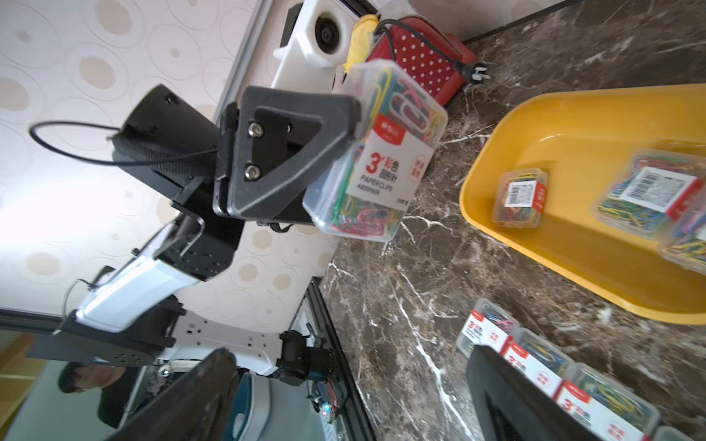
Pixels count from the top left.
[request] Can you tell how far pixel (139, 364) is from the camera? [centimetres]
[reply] 35 centimetres
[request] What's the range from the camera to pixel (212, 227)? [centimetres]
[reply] 24 centimetres
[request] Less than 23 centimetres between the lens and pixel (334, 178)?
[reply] yes
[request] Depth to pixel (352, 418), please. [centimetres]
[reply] 47 centimetres
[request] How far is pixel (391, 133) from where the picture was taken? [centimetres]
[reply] 10 centimetres
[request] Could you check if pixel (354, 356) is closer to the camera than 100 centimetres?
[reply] yes
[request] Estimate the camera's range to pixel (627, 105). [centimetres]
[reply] 23 centimetres
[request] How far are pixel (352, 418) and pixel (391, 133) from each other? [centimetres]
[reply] 53 centimetres
